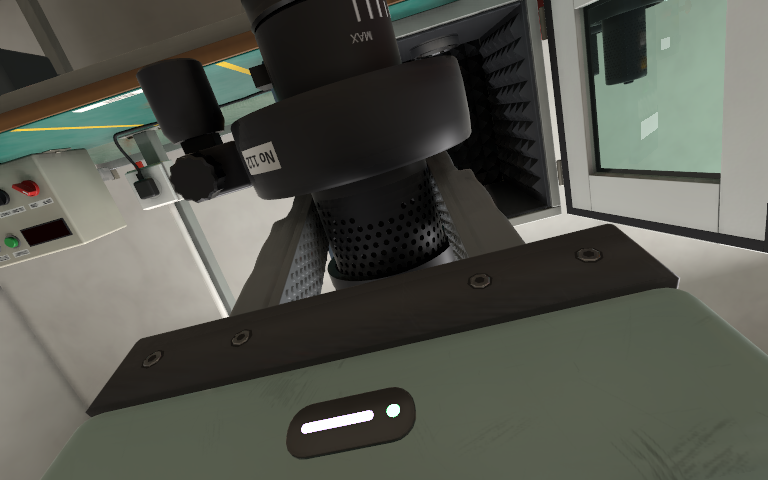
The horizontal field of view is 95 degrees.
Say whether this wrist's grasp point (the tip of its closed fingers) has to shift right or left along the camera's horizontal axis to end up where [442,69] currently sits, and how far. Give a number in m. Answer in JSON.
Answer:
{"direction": "right", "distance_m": 0.024}

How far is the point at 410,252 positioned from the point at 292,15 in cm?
9.6

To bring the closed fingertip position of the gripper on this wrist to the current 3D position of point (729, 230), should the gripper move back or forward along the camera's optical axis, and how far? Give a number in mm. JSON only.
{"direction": "forward", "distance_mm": 180}

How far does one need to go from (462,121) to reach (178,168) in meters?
0.109

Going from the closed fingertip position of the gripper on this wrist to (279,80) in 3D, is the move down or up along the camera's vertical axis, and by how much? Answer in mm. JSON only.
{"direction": "up", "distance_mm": 32}

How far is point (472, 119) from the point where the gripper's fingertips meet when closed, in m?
0.654

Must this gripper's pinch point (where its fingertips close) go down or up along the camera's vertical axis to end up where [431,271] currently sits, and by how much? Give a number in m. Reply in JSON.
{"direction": "down", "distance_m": 0.034}

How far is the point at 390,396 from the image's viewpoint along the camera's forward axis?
0.051 m

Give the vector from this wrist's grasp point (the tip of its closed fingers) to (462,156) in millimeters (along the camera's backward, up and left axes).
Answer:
(-596, 157, -178)

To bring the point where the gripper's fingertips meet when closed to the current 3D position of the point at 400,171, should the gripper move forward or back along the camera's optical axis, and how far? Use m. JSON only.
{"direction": "back", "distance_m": 0.045}

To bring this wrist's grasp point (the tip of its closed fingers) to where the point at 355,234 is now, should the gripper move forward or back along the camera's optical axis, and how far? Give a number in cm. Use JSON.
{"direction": "back", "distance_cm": 3.9}

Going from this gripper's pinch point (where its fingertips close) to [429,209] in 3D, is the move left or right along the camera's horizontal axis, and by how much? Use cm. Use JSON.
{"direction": "right", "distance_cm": 2.4}

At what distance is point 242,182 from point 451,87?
0.301ft

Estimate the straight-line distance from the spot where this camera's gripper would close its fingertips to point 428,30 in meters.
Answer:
0.412

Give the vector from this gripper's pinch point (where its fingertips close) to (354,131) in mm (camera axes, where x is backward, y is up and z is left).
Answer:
(75, 6, 5)

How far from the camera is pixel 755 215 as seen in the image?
33.9 cm

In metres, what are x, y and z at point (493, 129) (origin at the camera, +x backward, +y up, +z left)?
(-0.730, 0.229, -0.226)

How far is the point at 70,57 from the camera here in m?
1.343

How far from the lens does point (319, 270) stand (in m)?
0.144

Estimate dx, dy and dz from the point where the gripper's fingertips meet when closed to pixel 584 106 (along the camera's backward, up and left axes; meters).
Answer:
(-0.287, 0.151, -0.272)
